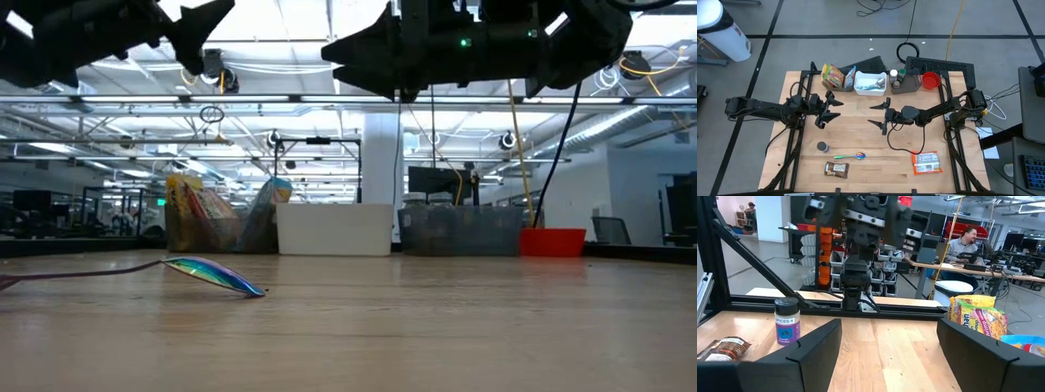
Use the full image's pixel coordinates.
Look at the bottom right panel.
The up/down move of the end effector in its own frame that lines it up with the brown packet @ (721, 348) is 149 millimeters down.
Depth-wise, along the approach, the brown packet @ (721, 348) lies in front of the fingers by 169 millimeters.
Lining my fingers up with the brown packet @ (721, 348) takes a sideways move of 287 millimeters left.
